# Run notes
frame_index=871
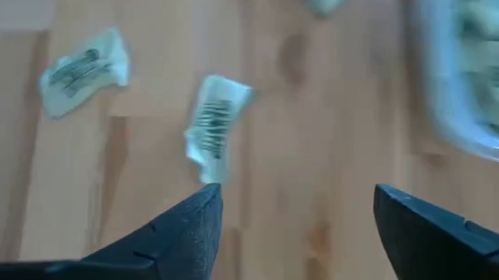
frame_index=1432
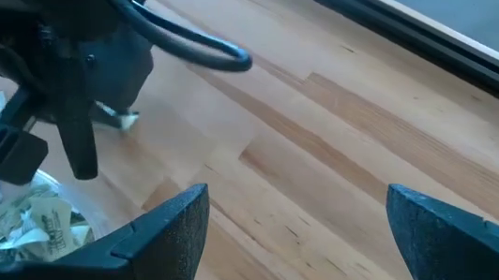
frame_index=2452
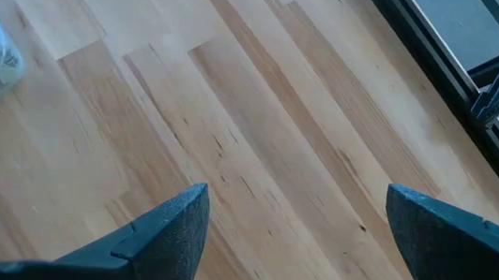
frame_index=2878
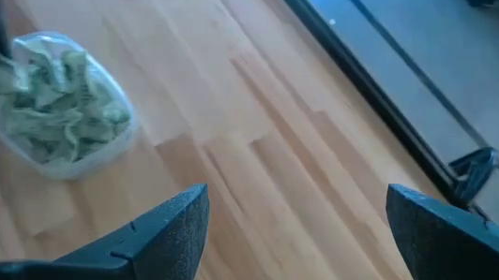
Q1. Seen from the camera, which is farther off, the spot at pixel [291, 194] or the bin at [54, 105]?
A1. The spot at pixel [291, 194]

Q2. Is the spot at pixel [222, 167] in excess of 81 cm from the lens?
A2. No

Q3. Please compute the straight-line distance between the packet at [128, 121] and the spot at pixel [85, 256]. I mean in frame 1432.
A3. About 27.7 cm

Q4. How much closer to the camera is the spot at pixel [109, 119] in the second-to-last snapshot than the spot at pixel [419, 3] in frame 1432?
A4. 54.2 cm

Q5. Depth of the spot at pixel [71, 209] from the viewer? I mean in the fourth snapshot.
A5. About 28.8 cm

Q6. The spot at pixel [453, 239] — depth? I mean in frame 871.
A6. About 6.3 cm

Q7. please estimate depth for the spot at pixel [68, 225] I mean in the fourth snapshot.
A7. About 28.2 cm

